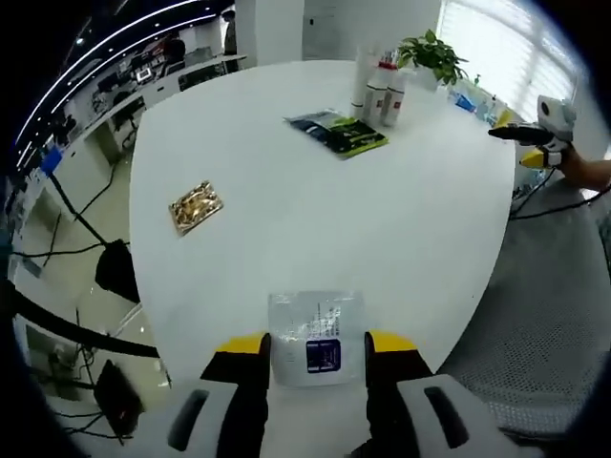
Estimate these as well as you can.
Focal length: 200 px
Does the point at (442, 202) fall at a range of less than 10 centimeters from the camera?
Nope.
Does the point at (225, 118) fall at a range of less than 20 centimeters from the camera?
Nope.
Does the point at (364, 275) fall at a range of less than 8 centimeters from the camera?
Nope.
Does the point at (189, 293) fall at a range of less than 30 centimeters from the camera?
Yep.
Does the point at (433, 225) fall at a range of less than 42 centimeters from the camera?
Yep.
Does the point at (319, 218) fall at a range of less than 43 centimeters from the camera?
Yep.
